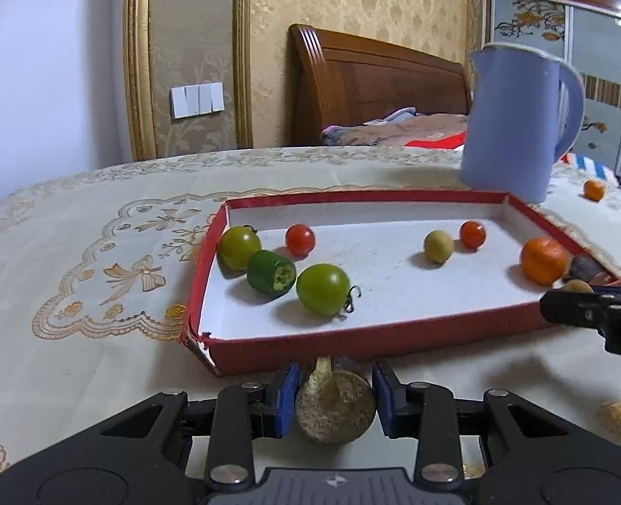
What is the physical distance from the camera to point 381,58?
58.59 inches

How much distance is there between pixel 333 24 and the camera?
1295mm

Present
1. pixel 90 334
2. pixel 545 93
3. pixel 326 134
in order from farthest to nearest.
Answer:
pixel 326 134
pixel 545 93
pixel 90 334

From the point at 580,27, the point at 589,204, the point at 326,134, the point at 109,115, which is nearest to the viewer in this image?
the point at 589,204

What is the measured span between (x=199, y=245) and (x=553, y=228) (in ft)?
1.141

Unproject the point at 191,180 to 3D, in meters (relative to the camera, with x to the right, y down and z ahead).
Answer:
(-0.179, -0.109, 0.518)

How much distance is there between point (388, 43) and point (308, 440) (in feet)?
5.952

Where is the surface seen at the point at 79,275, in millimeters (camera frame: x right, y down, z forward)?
(-219, 17, 289)

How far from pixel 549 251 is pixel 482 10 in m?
3.245

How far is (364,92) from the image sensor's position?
1.416 metres

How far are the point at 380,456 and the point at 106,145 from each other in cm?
101.1

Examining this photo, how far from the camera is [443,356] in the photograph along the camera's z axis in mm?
198

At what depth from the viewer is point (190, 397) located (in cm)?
17.6

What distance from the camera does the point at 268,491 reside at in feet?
0.174

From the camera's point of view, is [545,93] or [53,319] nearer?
[53,319]

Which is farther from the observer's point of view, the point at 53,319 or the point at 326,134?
the point at 326,134

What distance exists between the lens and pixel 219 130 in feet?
3.401

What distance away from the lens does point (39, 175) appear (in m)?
0.716

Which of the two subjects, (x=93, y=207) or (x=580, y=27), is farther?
(x=580, y=27)

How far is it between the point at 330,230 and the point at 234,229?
10.4cm

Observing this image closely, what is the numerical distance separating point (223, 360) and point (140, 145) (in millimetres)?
849

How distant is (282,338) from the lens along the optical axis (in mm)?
172

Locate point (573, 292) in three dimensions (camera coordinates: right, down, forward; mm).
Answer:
(138, 19, 153)
